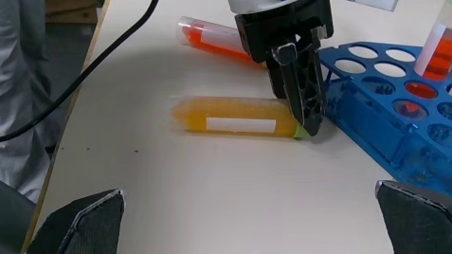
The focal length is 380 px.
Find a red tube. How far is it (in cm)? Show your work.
Pixel: (212, 39)
Edges: (212, 52), (220, 25)
Size in pixels = sqrt((220 - 212)^2 + (52 - 25)^2) = 28 px
Physical size ≈ 2.9 cm
Distance = focal length * physical size / size in pixels = 380 * 2.9 / 28 = 39.4 cm
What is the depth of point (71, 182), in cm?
26.9
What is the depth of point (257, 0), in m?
0.248
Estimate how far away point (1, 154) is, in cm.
98.7
